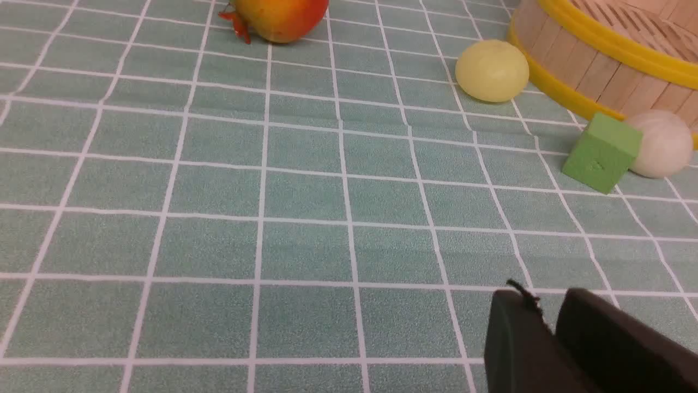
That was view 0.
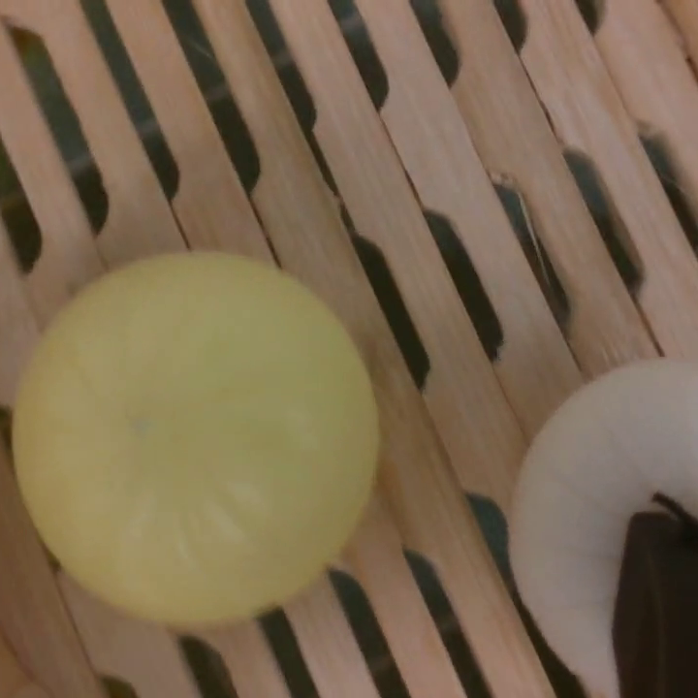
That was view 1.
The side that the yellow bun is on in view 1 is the left.
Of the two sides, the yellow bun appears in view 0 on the right.
